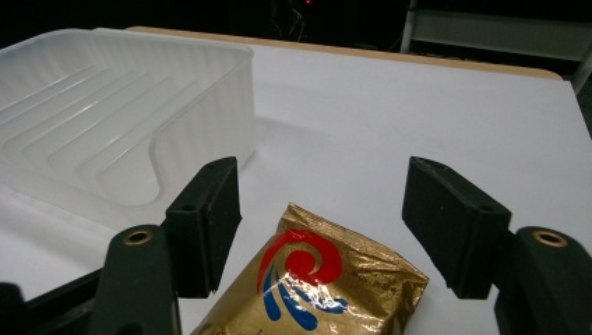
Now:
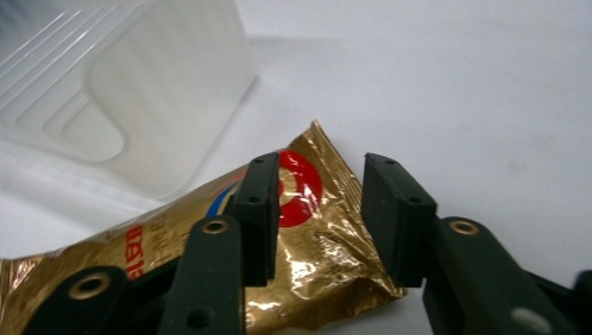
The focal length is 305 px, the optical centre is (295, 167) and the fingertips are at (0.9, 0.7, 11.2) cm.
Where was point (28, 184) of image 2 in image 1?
[12, 214]
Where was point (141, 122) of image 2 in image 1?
[175, 178]
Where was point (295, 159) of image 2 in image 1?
[299, 234]
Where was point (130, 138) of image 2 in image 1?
[164, 190]
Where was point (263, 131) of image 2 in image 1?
[258, 198]
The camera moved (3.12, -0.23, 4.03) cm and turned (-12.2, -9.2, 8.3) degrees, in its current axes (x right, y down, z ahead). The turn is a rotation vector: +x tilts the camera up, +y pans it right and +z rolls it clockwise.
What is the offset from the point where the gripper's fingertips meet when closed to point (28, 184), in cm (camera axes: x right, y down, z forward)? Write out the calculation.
Same point in image 1: (12, 214)
Lens distortion: small
Without the rotation = (12, 214) rotated by (12.2, 9.2, -8.3) degrees = (100, 179)
Shift in x = 100 - 28 = 72 px
Pixels from centre = 100 - 295 = -195 px
Depth = (focal length * move right - pixels from centre * move ahead) / shift = (305 * 3.12 - (-195) * 4.03) / 72 = (951.6 - (-785.85)) / 72 = 1737.45 / 72 = 24.1 cm
Right of the camera: about -21.3 cm
Down from the camera: about 1.4 cm
Offset = (right, down, depth) - fingertips = (-21.3, 1.4, 24.1) - (0.9, 0.7, 11.2) = (-22.2, 0.7, 12.9) cm
Between the fingers? no
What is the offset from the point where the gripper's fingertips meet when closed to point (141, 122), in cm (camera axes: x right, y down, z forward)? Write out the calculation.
Same point in image 1: (175, 178)
Lens distortion: small
Without the rotation = (175, 178) rotated by (12.2, 9.2, -8.3) degrees = (226, 127)
Shift in x = 226 - 141 = 85 px
Pixels from centre = 226 - 295 = -69 px
Depth = (focal length * move right - pixels from centre * move ahead) / shift = (305 * 3.12 - (-69) * 4.03) / 85 = (951.6 - (-278.07)) / 85 = 1229.67 / 85 = 14.5 cm
Right of the camera = (x - centre x) * depth / focal length = (141 - 295) * 14.5 / 305 = -7.3 cm
Down from the camera = (y - centre y) * depth / focal length = (122 - 167) * 14.5 / 305 = -2.1 cm
Offset = (right, down, depth) - fingertips = (-7.3, -2.1, 14.5) - (0.9, 0.7, 11.2) = (-8.2, -2.8, 3.3) cm
Between the fingers? no
